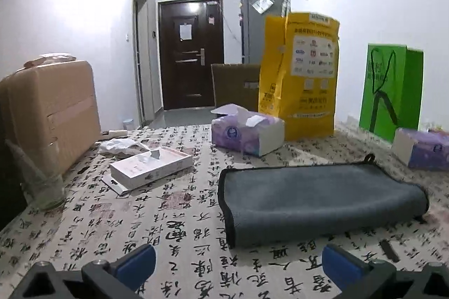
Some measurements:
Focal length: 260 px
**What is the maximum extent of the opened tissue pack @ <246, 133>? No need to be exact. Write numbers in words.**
Seventeen centimetres.

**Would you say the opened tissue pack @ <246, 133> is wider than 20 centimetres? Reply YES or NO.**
NO.

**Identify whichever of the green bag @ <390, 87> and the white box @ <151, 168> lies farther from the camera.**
The green bag.

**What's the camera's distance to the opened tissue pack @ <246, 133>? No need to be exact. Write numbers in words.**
Fifty-one centimetres.

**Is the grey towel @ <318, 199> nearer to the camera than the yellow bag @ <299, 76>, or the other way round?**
The grey towel.

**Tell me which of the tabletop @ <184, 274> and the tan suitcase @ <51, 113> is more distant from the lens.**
The tan suitcase.

